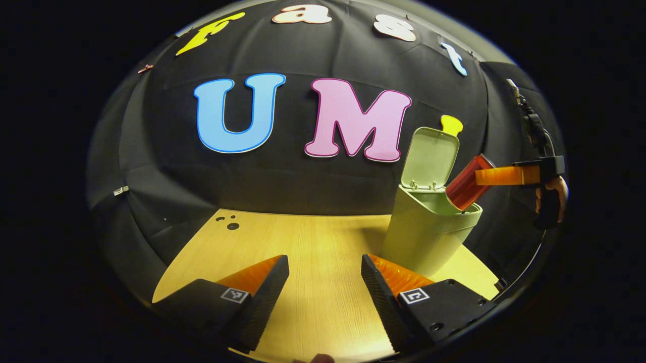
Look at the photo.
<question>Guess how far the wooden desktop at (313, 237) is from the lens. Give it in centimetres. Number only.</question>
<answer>56.1</answer>
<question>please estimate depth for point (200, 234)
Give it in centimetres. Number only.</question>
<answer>47.0</answer>
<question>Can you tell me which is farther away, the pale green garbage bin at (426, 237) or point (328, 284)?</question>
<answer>point (328, 284)</answer>
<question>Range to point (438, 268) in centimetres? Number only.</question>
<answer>33.7</answer>
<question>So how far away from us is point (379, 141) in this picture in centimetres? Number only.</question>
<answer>49.0</answer>
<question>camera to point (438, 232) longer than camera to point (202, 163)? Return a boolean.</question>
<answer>False</answer>
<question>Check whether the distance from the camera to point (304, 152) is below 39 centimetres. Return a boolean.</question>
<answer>False</answer>
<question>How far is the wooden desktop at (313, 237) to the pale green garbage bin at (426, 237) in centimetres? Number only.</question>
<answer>39.4</answer>
